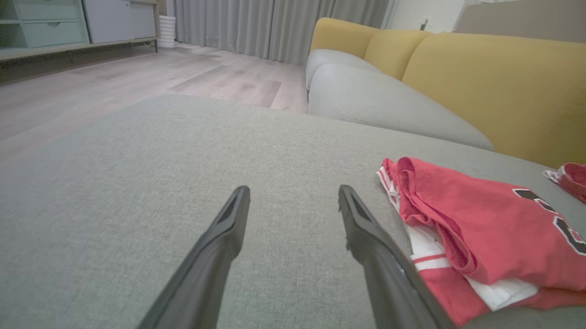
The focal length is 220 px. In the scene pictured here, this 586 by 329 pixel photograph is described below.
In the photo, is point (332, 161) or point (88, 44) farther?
point (88, 44)

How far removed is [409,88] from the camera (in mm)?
1109

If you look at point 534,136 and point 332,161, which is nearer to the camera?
point 332,161

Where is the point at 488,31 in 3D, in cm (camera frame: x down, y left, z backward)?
(-84.5, -115.3, -125.0)

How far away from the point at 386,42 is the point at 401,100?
1.57 meters

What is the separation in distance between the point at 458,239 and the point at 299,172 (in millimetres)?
166

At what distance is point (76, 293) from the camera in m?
0.14

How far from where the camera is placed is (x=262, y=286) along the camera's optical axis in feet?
0.54

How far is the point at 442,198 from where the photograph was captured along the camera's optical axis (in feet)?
0.74

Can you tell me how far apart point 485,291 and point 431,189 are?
3.91 inches

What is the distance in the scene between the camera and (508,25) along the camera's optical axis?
3.661 feet

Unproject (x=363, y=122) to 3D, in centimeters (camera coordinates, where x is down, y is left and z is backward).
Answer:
(-15.3, -20.7, -65.4)

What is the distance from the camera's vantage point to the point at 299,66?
3.46 m

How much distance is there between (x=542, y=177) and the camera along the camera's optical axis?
1.344ft

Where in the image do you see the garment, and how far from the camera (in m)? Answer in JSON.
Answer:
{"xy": [480, 214], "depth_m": 0.213}

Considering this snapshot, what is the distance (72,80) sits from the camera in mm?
1396

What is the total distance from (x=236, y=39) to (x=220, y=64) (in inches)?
46.03

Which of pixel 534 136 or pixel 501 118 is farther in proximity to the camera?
pixel 501 118
